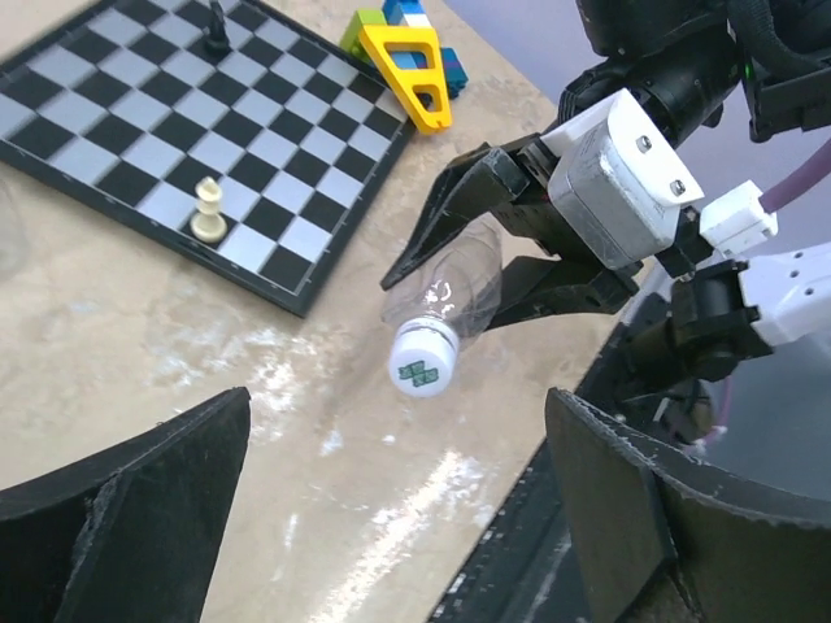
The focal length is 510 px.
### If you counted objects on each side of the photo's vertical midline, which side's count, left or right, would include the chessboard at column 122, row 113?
left

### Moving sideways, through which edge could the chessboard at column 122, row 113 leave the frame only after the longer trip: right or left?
right

